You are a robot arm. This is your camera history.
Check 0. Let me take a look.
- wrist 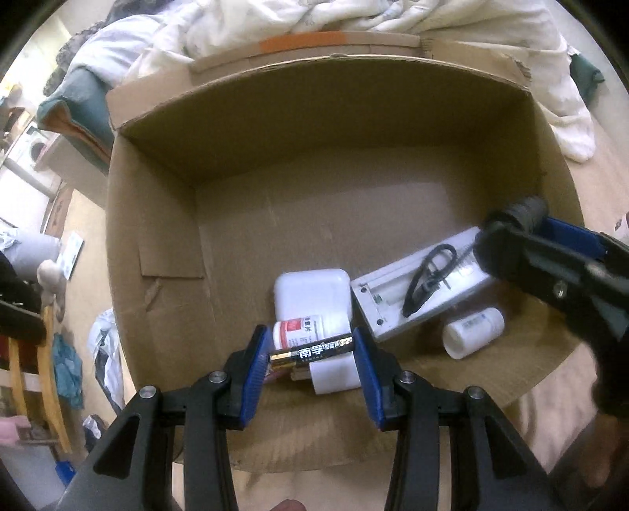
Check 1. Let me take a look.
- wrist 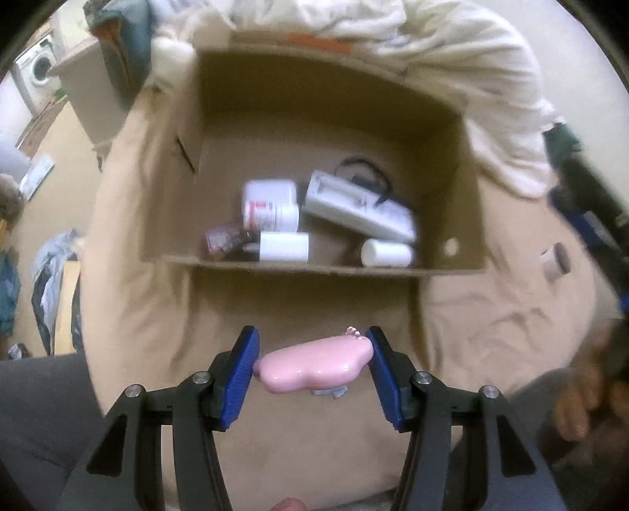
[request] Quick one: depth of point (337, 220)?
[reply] About 22.6 centimeters.
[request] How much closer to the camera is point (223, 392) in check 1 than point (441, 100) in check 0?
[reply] 4.9 centimeters.
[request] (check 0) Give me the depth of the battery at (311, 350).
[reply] About 12.3 centimeters.
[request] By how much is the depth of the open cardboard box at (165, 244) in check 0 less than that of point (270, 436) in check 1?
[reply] 3.1 centimeters.
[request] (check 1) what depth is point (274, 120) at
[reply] About 22.3 centimeters.
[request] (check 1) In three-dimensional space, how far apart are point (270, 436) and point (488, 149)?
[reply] About 51.7 centimeters.
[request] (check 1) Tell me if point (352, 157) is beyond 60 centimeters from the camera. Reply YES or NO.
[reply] NO.
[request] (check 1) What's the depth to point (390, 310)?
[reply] About 22.5 centimeters.
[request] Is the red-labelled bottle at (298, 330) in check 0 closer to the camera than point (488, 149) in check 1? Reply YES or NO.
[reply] YES.
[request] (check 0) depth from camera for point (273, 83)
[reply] About 9.6 centimeters.
